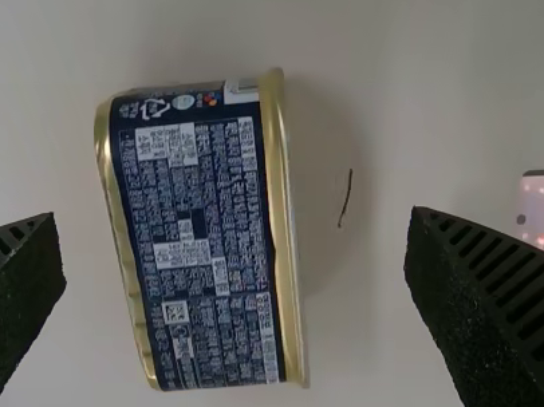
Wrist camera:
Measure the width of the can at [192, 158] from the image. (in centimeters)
Maybe 4.8 centimeters.
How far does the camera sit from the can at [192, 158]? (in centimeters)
Looks like 13.2 centimeters.
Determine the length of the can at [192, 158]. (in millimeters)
It measures roughly 88 millimeters.
